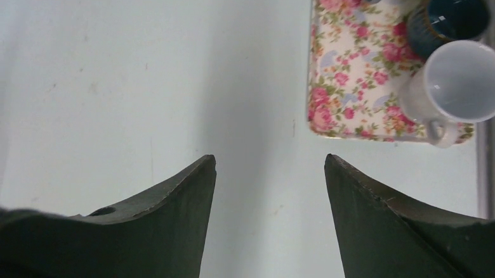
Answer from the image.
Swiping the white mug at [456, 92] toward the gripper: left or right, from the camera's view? left
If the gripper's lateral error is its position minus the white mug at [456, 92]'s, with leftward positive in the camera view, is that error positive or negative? positive
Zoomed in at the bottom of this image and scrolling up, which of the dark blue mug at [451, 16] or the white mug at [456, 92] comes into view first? the white mug
